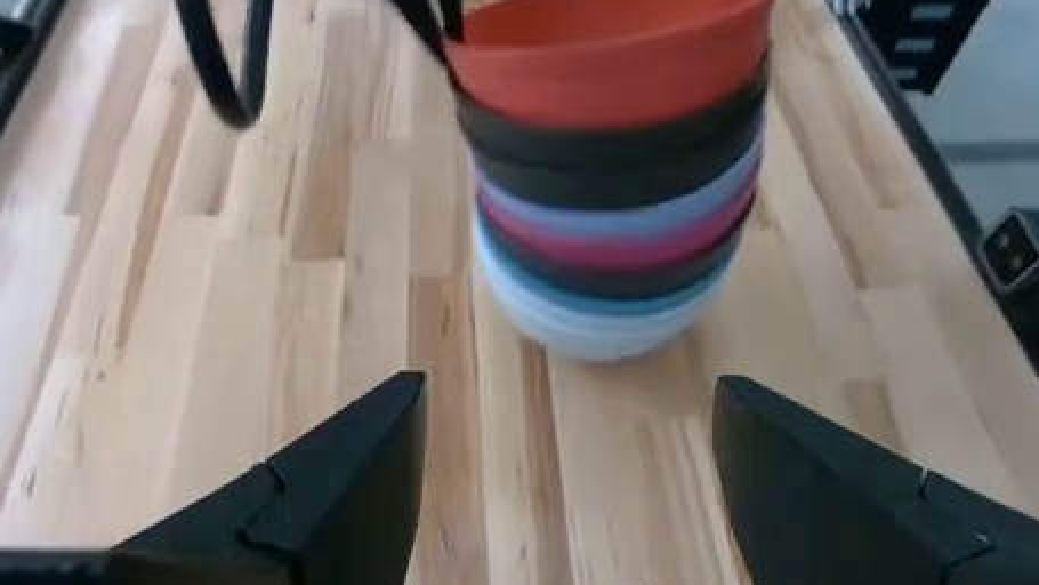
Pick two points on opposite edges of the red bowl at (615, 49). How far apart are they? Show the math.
True size ≈ 13.1 cm
Opposite edges: (456, 73), (768, 28)
Size in the image = √((768 - 456)² + (73 - 28)²) = 315 px
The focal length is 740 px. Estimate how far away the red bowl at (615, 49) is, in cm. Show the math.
Distance from the camera = focal length × true size / size in the image = 740 × 13.1 / 315 = 30.8 cm
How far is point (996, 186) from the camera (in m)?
1.834
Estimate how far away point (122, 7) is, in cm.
67.8
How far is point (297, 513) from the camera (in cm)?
6.6
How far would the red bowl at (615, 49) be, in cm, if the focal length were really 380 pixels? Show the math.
Distance from the camera = focal length × true size / size in the image = 380 × 13.1 / 315 = 15.8 cm
